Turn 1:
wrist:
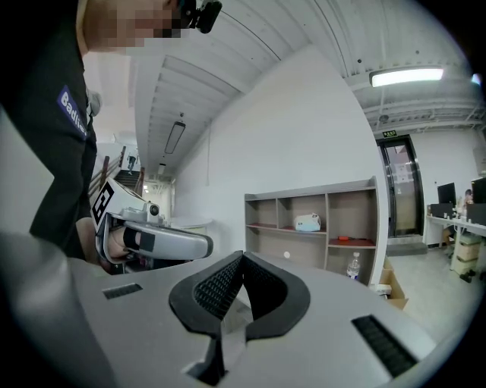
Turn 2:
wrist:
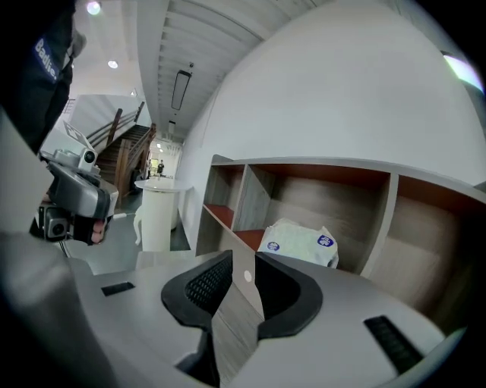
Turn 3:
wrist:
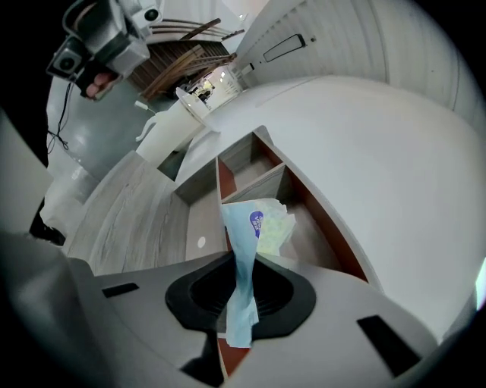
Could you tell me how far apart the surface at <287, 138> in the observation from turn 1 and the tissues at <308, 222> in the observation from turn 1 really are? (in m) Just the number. 0.663
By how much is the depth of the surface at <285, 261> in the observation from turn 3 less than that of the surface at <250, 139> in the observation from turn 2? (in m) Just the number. 0.488
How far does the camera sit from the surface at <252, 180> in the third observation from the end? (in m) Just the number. 1.106
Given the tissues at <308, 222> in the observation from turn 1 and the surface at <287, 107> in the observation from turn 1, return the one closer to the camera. tissues at <308, 222> in the observation from turn 1
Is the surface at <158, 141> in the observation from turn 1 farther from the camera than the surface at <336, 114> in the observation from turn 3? Yes
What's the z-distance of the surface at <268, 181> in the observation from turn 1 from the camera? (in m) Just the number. 0.970
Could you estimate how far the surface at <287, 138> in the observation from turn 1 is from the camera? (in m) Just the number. 0.848
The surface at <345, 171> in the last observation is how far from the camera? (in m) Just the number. 0.308
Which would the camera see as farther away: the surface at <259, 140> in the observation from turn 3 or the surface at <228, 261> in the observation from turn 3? surface at <259, 140> in the observation from turn 3
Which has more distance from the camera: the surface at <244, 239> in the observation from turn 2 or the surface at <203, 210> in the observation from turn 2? surface at <203, 210> in the observation from turn 2
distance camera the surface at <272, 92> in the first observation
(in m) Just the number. 0.966
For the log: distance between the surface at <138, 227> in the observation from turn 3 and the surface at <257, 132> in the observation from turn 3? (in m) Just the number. 0.638
